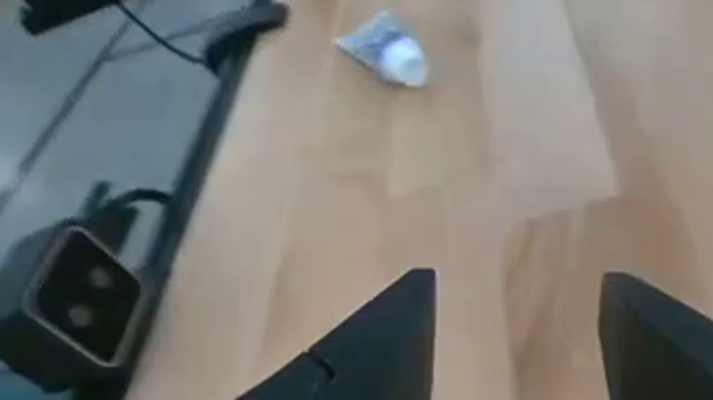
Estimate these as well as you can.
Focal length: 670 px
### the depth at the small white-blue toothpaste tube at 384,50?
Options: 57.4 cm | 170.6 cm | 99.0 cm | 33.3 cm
33.3 cm

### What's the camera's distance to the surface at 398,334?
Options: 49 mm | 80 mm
80 mm

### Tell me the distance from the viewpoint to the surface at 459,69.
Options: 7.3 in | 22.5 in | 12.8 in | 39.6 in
12.8 in

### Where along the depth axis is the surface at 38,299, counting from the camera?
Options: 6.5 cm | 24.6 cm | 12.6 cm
24.6 cm

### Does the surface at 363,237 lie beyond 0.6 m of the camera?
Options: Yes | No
No

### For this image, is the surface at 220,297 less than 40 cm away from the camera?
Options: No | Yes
Yes

